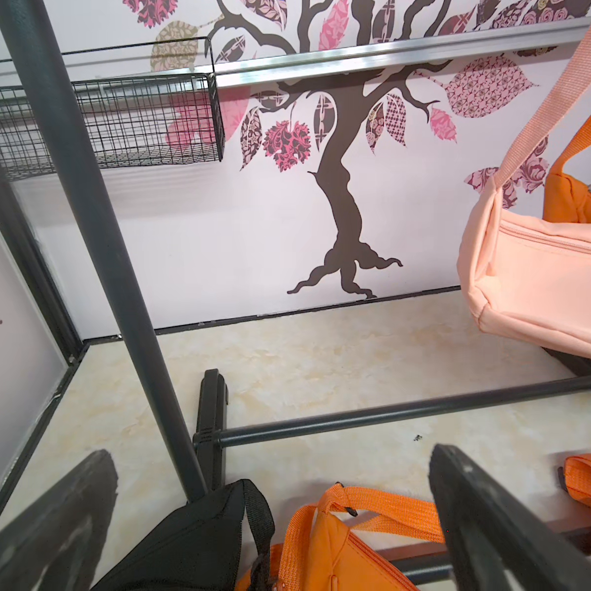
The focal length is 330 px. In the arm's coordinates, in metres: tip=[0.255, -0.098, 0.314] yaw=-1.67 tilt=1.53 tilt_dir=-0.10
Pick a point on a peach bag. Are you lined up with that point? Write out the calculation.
Peach bag: pixel (587, 290)
Spot straight below the gripper: below the image
Offset right in the image ≈ 0.251 m
Offset up in the image ≈ 0.170 m
Image right, in the arm's axes = (cos(yaw), sin(yaw)) = (cos(-1.67), sin(-1.67)) = (-0.099, -0.995)
Image up, in the arm's axes = (-sin(yaw), cos(yaw)) = (0.995, -0.099)
Move = offset right × image right + offset up × image up = 0.251 × (-0.099, -0.995) + 0.170 × (0.995, -0.099) = (0.144, -0.267) m
Goal = tip + move = (0.255, -0.098) + (0.144, -0.267) = (0.399, -0.365) m
Length of the move = √(0.144² + (-0.267)²) = 0.303 m
Lined up (within 0.02 m)? 0.303 ≥ 0.02, so no
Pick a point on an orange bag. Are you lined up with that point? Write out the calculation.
Orange bag: pixel (577, 202)
Spot straight below the gripper: below the image
Offset right in the image ≈ 0.298 m
Offset up in the image ≈ 0.255 m
Image right, in the arm's axes = (cos(yaw), sin(yaw)) = (cos(-1.67), sin(-1.67)) = (-0.099, -0.995)
Image up, in the arm's axes = (-sin(yaw), cos(yaw)) = (0.995, -0.099)
Move = offset right × image right + offset up × image up = 0.298 × (-0.099, -0.995) + 0.255 × (0.995, -0.099) = (0.224, -0.322) m
Goal = tip + move = (0.255, -0.098) + (0.224, -0.322) = (0.479, -0.420) m
Length of the move = √(0.224² + (-0.322)²) = 0.392 m
Lined up (within 0.02 m)? 0.392 ≥ 0.02, so no
